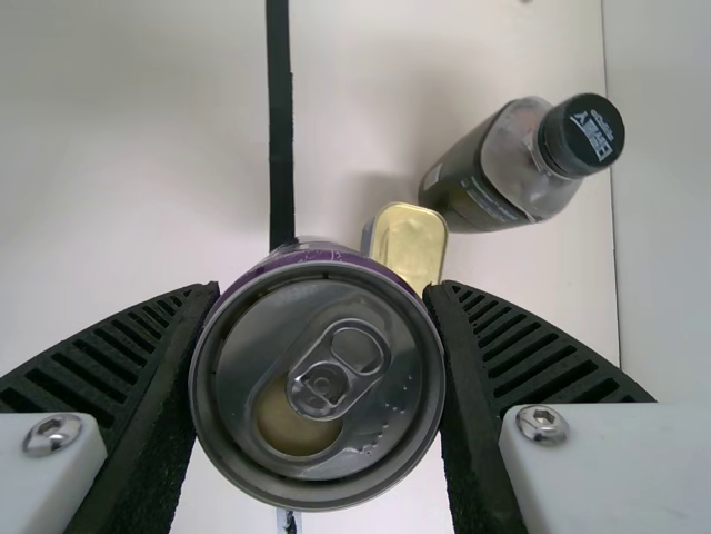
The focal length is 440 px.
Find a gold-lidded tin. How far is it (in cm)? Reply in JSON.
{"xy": [406, 236], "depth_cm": 31.4}
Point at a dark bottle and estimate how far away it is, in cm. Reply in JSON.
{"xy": [517, 169], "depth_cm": 24.3}
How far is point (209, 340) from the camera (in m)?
0.092
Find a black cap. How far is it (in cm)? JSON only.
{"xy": [581, 132], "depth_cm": 21.3}
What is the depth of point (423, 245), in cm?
31.7
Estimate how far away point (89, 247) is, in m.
0.309
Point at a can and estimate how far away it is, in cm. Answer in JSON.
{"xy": [317, 369], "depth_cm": 9.2}
